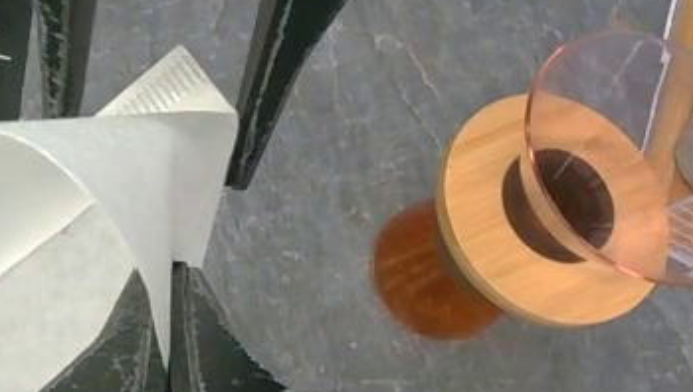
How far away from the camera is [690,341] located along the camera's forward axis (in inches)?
24.50

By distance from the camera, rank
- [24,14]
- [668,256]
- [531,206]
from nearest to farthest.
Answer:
[531,206] → [668,256] → [24,14]

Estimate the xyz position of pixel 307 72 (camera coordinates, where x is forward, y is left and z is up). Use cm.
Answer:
(59.3, 2.9, 8.5)

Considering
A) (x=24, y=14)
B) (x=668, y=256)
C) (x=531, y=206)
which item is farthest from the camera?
(x=24, y=14)

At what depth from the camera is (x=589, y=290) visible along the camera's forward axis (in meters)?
0.44

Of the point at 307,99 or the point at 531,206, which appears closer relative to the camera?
the point at 531,206

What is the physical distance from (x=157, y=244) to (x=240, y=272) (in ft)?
1.31

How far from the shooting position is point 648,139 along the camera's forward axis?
469mm

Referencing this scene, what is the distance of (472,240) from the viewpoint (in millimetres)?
427

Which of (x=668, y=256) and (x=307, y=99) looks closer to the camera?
(x=668, y=256)

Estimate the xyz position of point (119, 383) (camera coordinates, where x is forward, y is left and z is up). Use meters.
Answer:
(0.090, 0.025, -0.020)

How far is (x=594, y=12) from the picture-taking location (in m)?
0.69

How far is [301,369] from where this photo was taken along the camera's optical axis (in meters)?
0.52

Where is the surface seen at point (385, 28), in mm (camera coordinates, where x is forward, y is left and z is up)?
(626, -25, 120)

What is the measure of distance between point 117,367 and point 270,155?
472 mm

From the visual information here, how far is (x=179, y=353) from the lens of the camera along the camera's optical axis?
10.2 centimetres

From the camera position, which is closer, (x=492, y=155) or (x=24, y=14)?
(x=492, y=155)

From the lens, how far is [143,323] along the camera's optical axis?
110 mm

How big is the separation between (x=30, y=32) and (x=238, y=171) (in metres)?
0.41

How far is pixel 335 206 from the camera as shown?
56.7 cm

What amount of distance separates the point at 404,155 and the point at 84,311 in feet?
1.50

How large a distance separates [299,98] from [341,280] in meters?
0.13

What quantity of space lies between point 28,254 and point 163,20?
44.5 centimetres
